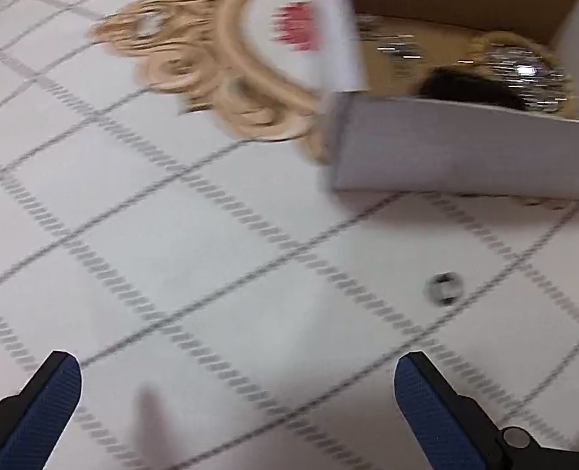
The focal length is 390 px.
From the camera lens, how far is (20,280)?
0.156m

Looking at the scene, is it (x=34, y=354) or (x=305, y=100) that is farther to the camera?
(x=305, y=100)

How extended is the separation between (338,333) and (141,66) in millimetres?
174

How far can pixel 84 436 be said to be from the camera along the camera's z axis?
0.450ft

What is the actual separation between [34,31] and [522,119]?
0.961 ft

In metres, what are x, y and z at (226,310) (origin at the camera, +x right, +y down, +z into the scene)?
(-0.026, 0.031, 0.157)

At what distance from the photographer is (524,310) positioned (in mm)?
161

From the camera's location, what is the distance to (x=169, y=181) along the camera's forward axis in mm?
174

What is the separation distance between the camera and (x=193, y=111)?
18.6 cm

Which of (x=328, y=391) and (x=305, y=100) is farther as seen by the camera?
(x=305, y=100)

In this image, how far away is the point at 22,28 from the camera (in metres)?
0.209

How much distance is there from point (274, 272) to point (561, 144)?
0.130 meters

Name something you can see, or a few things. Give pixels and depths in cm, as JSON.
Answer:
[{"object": "gold scroll ornament", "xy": [207, 44], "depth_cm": 20.0}]

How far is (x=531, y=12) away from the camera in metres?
0.185

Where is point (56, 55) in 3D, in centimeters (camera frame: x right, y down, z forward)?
(-14.4, -11.6, 19.9)

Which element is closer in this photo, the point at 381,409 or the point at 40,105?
the point at 381,409

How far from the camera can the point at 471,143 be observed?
12.9cm

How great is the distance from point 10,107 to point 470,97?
0.865 feet
